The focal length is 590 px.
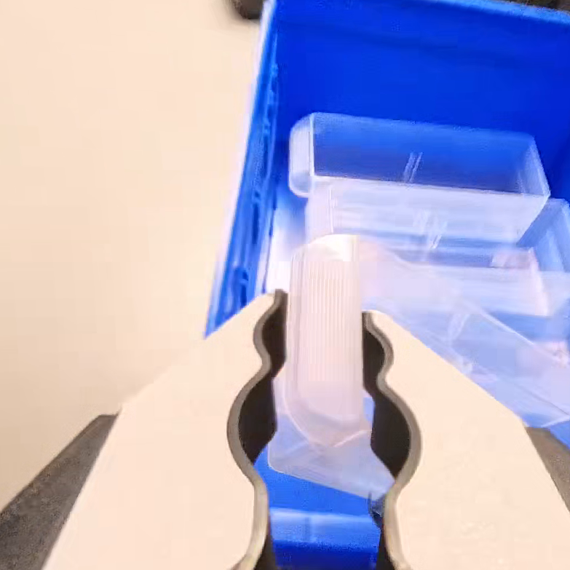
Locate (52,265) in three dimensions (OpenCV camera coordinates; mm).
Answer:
(-124, -5, 339)

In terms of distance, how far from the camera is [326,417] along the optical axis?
0.123 m

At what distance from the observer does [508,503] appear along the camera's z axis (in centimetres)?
7.5

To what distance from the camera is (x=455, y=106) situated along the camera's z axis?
38.4 centimetres

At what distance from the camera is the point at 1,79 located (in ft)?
1.406

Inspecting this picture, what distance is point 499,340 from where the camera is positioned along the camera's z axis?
27.6 centimetres

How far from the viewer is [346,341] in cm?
13.0

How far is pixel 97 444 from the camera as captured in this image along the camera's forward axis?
0.090 metres

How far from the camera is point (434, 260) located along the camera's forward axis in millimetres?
356

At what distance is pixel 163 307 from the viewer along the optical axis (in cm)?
32.7
